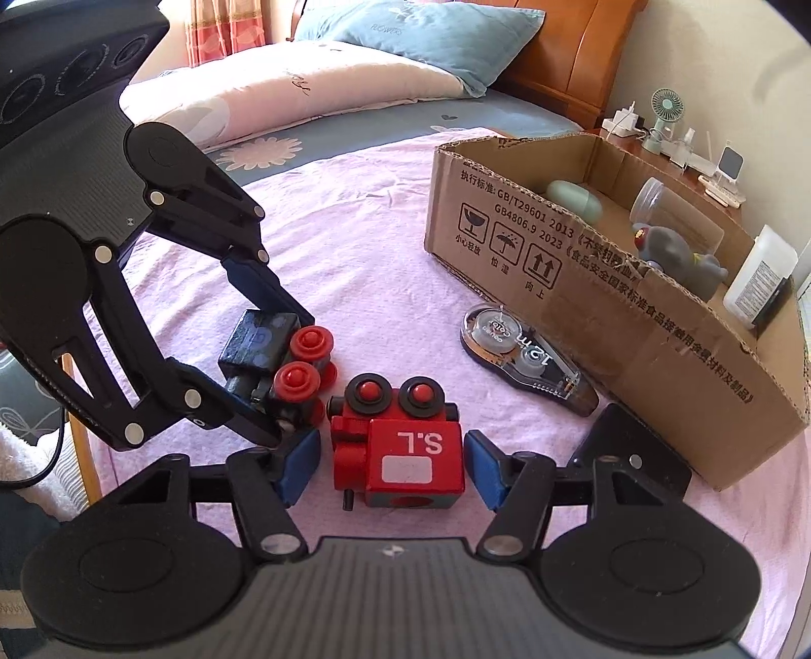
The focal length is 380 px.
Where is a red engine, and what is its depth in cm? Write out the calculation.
Location: (395, 440)
Edge pixels: (332, 442), (462, 439)
Size in the image = sqrt((462 - 332)^2 + (442 - 439)^2) = 130 px
Actual size ≈ 4.7 cm
Distance = focal length * actual size / size in the image = 380 * 4.7 / 130 = 13.7 cm
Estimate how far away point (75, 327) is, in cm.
8.7
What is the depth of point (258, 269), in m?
0.169
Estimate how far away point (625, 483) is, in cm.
7.3
